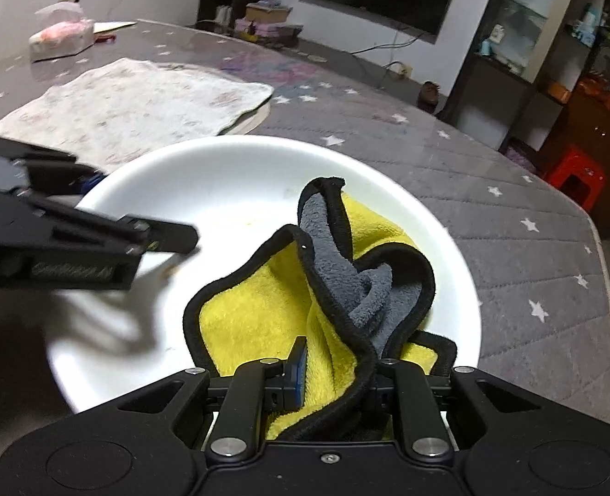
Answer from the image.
camera depth of the pale patterned towel at (x=131, y=99) ... 35 centimetres.
the red stool at (x=574, y=177) depth ... 152 centimetres.
Euclidean distance the point at (x=141, y=276) to the point at (x=251, y=55) ... 50 centimetres.
